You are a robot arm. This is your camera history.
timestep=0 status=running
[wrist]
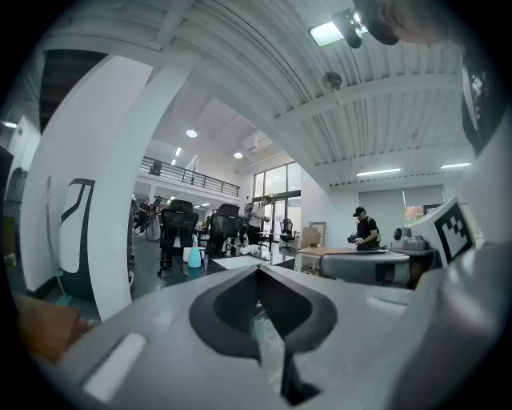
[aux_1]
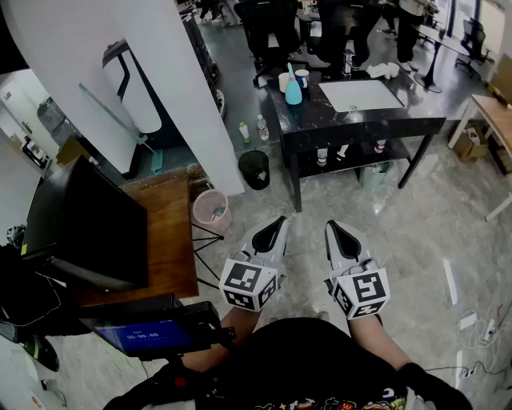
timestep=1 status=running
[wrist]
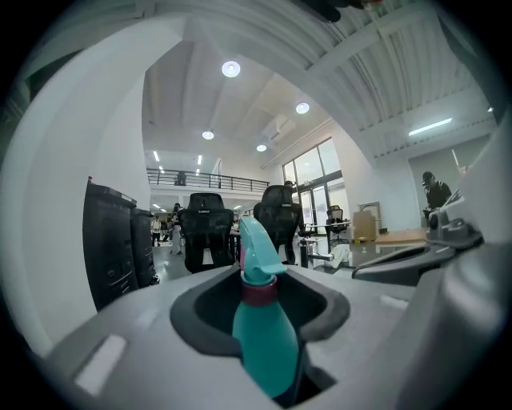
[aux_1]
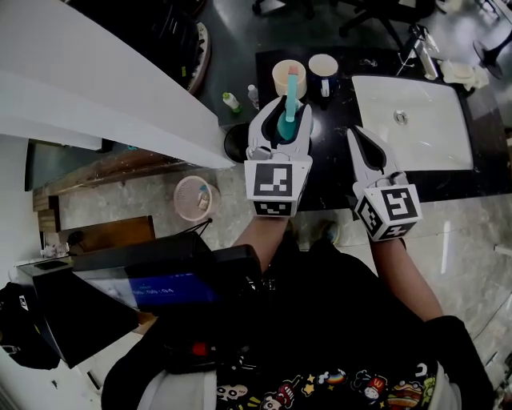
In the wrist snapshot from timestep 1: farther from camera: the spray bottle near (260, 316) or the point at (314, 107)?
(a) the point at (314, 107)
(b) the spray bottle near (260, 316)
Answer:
a
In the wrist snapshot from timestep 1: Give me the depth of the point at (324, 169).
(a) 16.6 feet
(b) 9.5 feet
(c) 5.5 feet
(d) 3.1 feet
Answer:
a
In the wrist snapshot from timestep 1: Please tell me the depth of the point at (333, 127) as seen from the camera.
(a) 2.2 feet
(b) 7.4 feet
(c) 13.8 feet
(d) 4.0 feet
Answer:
c
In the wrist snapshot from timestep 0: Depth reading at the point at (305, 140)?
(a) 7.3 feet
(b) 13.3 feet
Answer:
a
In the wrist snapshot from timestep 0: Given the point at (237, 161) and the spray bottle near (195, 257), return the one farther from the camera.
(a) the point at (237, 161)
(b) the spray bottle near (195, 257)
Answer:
a
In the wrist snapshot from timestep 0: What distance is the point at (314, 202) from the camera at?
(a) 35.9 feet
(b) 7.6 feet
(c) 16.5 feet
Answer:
c
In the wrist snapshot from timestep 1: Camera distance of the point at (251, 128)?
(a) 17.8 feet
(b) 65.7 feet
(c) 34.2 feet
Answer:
a
